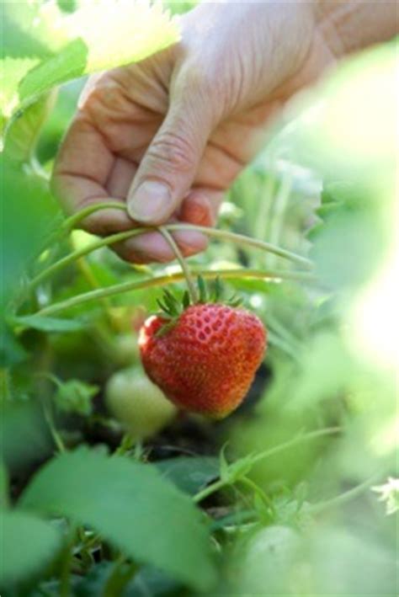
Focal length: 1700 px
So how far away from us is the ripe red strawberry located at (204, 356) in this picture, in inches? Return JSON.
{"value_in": 27.3}
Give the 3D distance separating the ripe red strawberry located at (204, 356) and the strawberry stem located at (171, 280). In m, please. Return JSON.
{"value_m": 0.059}
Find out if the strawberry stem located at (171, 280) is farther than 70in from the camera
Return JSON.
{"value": false}
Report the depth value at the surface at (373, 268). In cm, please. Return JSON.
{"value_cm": 40.7}
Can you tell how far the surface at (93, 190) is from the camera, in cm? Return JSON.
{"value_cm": 84.5}
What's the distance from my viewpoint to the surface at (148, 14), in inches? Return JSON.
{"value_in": 24.8}
